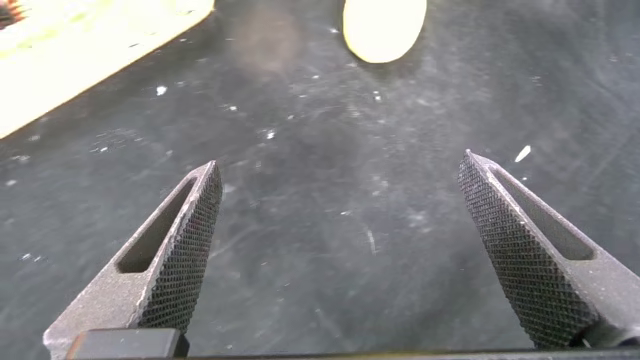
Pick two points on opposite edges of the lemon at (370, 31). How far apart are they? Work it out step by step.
Real size ≈ 6.7 cm
Endpoints: (342, 31), (420, 31)
Size in the image = 420 - 342 = 78 px
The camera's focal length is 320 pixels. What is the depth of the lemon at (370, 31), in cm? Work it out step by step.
Depth = focal length · real size / size in the image = 320 · 6.7 / 78 = 27.5 cm
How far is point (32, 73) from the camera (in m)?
0.203
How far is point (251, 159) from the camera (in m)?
0.251
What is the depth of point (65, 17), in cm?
18.8
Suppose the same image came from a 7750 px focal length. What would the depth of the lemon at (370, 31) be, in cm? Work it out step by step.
Depth = focal length · real size / size in the image = 7750 · 6.7 / 78 = 665.7 cm
